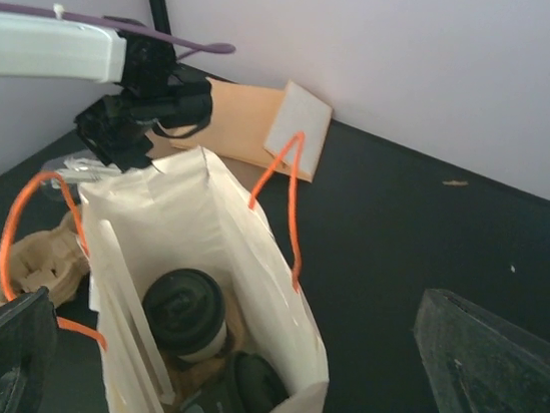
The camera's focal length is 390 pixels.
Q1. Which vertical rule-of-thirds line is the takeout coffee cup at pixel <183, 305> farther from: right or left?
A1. right

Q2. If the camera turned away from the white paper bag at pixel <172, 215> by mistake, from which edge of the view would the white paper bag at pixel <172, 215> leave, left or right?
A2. left

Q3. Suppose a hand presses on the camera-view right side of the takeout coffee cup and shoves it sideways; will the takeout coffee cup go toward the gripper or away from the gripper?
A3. away from the gripper

